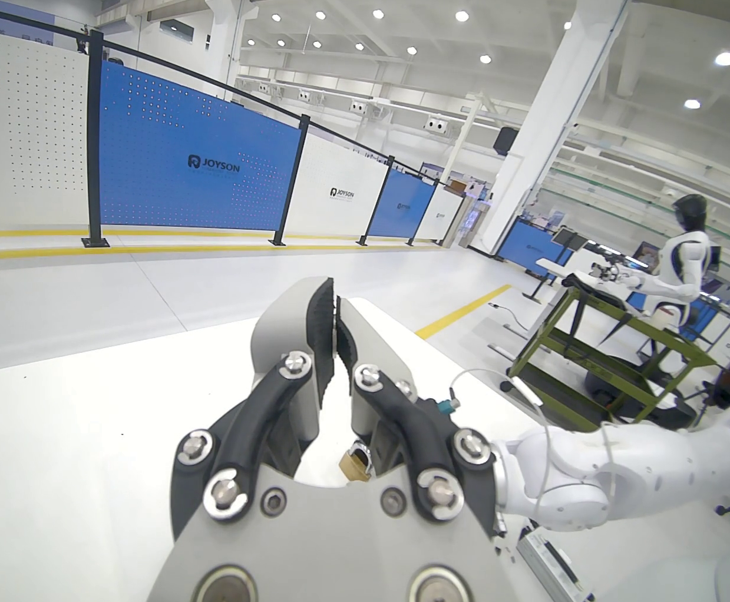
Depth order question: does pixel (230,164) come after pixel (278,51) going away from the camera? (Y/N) N.
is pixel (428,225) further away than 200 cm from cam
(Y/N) Y.
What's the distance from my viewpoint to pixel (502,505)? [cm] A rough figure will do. 31
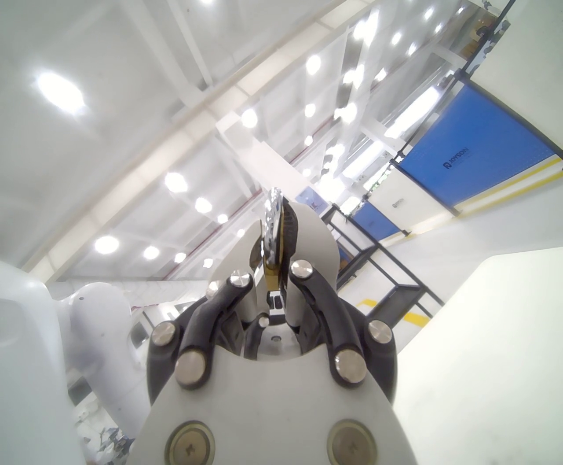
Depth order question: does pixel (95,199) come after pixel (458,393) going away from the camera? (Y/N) Y.
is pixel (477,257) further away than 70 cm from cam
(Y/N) Y.
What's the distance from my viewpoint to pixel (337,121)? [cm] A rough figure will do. 568
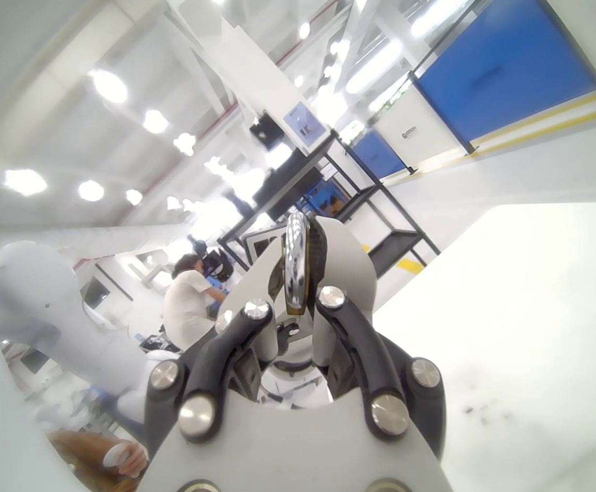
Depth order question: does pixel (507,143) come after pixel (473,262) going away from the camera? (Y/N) Y.
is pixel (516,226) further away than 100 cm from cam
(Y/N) N.
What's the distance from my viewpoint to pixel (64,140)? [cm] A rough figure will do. 315
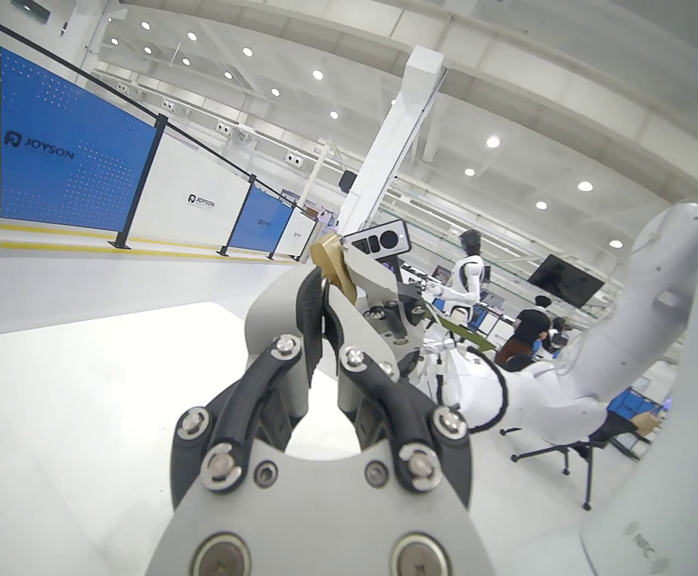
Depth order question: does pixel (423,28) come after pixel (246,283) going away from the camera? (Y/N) Y.
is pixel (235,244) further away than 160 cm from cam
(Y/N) Y.
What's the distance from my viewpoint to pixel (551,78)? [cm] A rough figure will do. 445
